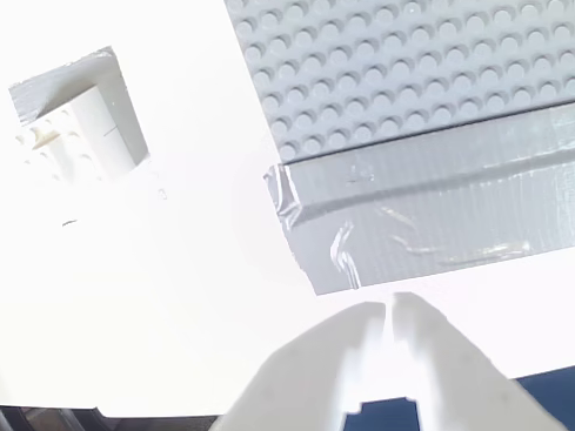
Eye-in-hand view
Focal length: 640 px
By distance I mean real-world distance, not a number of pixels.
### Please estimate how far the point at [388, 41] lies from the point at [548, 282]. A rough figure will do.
Around 10 cm.

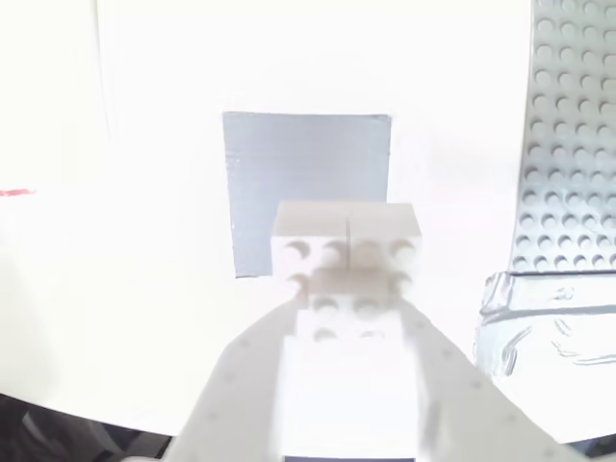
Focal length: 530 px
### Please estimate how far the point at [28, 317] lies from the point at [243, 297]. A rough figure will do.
Around 11 cm.

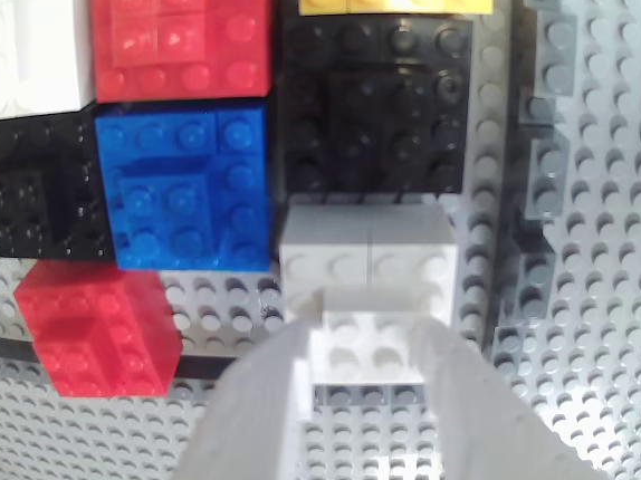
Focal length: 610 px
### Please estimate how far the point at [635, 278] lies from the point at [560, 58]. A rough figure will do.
Around 7 cm.

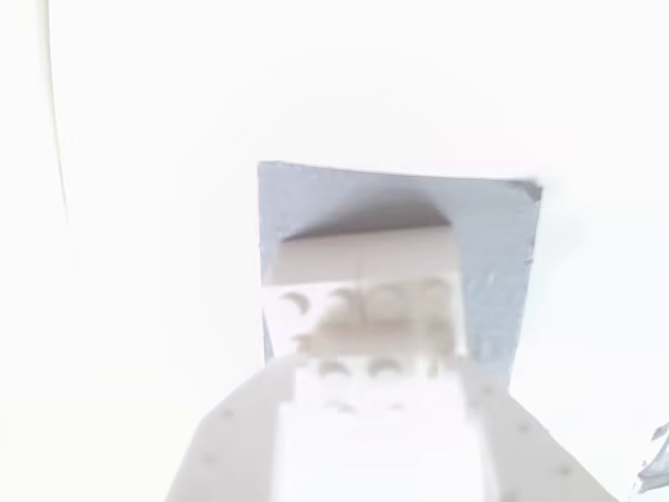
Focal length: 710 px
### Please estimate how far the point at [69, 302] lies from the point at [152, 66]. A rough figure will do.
Around 6 cm.

